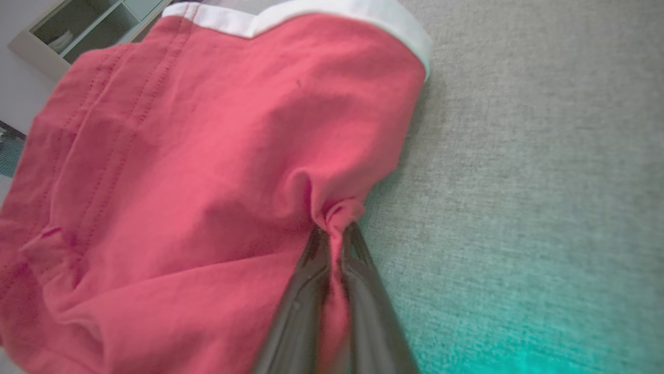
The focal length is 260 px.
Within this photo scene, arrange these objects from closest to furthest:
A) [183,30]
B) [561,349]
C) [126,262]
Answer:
[561,349] < [126,262] < [183,30]

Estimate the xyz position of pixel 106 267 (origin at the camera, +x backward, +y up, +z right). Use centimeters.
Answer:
(-9.5, -2.3, -8.6)

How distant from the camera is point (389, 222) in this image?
0.328ft

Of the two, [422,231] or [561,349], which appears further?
[422,231]

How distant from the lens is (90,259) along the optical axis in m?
0.099

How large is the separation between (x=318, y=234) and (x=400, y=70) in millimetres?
69

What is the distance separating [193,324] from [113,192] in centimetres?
7.1

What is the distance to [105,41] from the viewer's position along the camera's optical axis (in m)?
1.553

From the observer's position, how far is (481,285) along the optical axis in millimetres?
79

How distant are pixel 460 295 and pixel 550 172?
5.1 cm

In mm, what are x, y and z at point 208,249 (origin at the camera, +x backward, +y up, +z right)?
(-86, -14, -42)

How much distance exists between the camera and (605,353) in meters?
0.062

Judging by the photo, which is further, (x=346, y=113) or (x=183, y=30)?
(x=183, y=30)

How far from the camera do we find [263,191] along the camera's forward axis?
8.7 centimetres

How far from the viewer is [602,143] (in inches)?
3.15

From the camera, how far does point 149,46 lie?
0.386 feet

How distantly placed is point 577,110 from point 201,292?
0.142 metres

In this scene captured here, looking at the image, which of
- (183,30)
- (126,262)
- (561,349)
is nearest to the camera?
(561,349)

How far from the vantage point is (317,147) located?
88mm

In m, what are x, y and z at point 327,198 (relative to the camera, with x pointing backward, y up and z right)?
(-0.087, 0.003, -0.002)

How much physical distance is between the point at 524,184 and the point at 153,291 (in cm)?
12.6

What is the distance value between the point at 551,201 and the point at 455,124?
0.045 meters

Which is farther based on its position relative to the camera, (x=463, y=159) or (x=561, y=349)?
(x=463, y=159)
